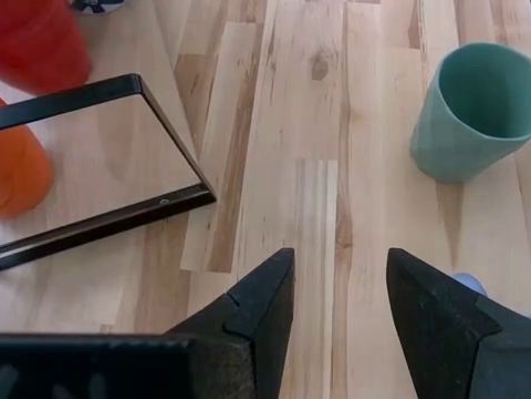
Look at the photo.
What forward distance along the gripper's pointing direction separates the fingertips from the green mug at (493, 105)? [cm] 23.1
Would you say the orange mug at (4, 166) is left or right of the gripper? left
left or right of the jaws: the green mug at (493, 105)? right
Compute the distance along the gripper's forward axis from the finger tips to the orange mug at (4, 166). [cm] 13.0
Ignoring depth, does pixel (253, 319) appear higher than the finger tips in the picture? no
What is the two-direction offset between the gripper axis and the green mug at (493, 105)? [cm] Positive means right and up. (15.0, 2.8)
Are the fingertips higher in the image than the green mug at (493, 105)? no
